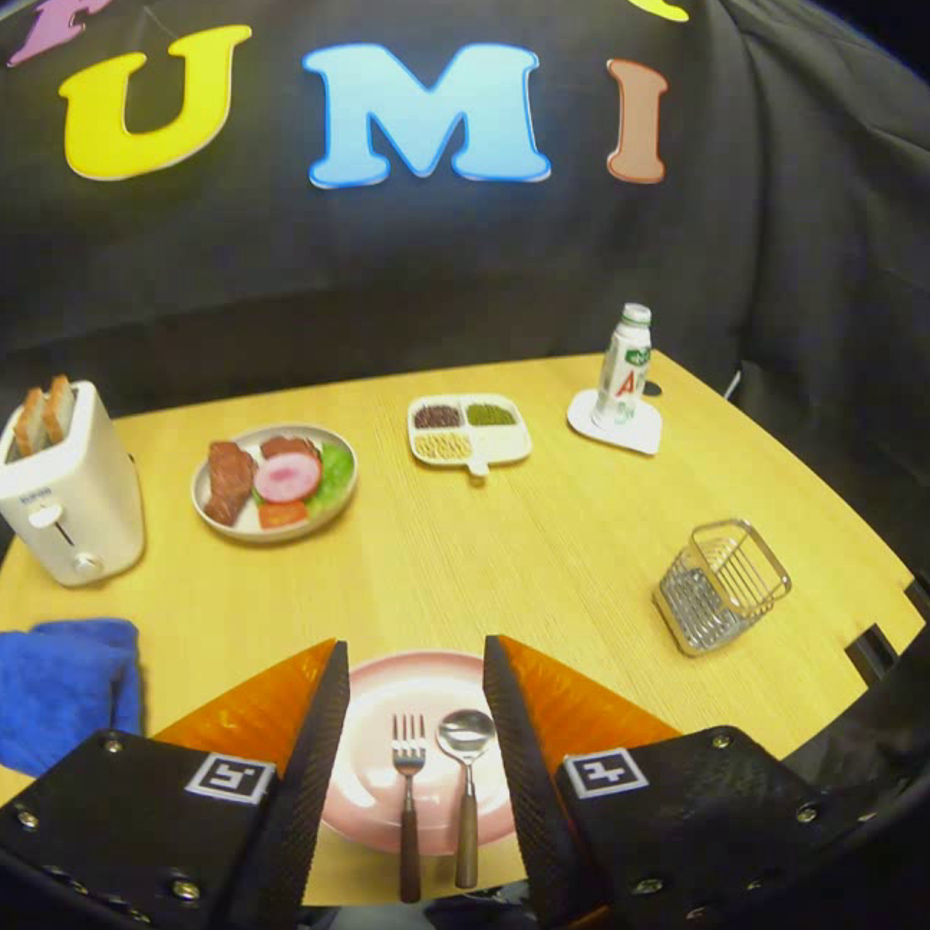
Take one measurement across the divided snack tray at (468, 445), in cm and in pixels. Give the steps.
Real size ≈ 15.8 cm
Opposite edges: (408, 438), (527, 433)
Size in pixels = √((527 − 408)² + (438 − 433)²) = 119 px
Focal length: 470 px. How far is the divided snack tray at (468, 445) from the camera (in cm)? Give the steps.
Depth = focal length × real size ÷ size in pixels = 470 × 15.8 ÷ 119 = 62.4 cm
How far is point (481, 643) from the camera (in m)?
0.360
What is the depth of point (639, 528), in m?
0.472
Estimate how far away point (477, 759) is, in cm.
26.5
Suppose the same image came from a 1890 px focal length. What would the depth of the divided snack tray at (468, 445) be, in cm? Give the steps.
Depth = focal length × real size ÷ size in pixels = 1890 × 15.8 ÷ 119 = 250.9 cm
